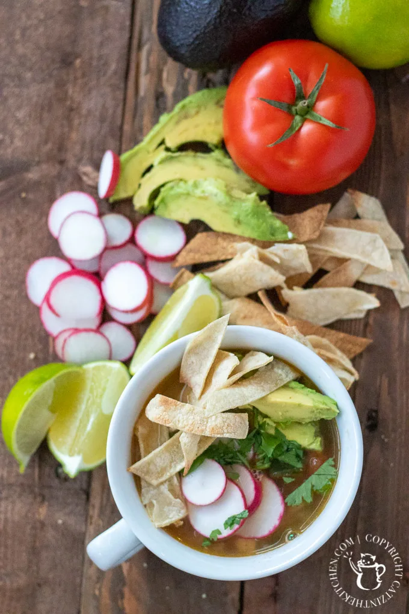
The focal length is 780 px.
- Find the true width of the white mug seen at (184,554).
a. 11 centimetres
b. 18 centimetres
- a
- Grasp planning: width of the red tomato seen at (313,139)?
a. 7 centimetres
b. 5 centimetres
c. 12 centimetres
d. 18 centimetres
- a
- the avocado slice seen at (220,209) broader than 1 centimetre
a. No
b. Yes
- b
